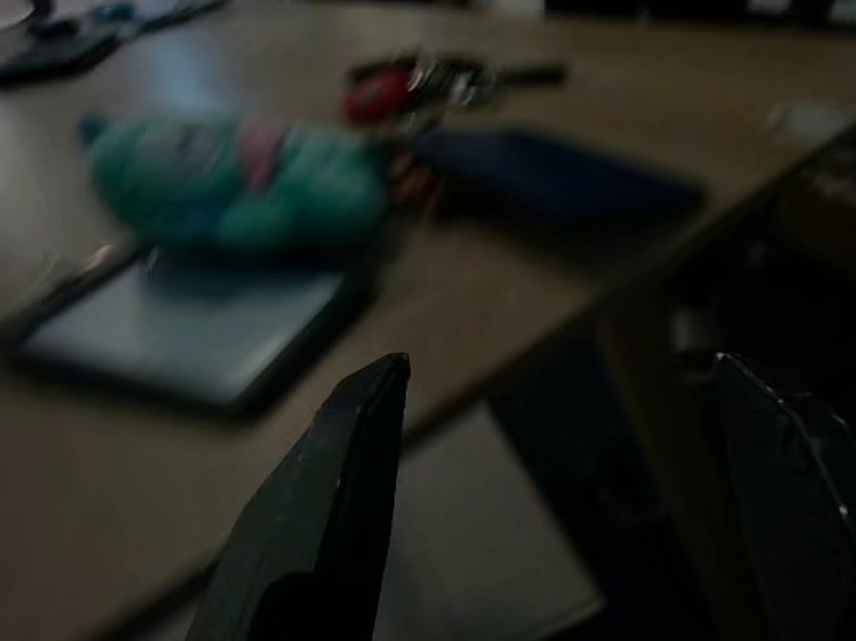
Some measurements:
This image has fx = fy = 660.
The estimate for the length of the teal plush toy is nine centimetres.
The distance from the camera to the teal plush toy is twenty-two centimetres.
